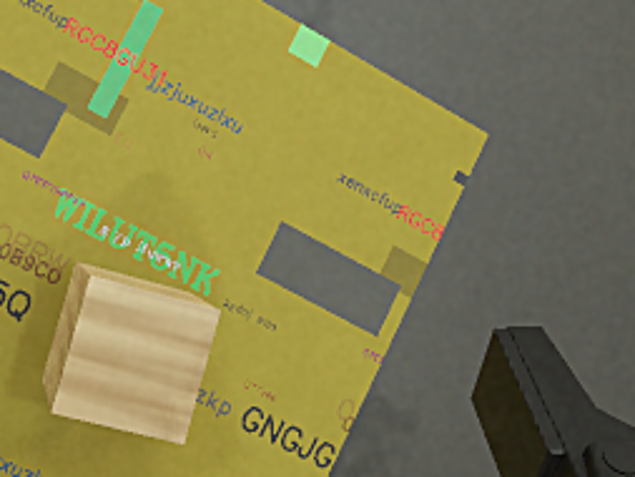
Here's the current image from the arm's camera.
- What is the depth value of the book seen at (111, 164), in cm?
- Depth: 22.9 cm.
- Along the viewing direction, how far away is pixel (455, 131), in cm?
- Depth: 26.9 cm.
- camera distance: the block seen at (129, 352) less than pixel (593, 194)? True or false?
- true
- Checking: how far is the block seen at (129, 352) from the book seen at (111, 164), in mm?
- Around 57 mm, point to point.
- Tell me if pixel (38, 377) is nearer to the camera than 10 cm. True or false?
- false
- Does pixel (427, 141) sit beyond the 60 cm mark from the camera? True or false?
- false
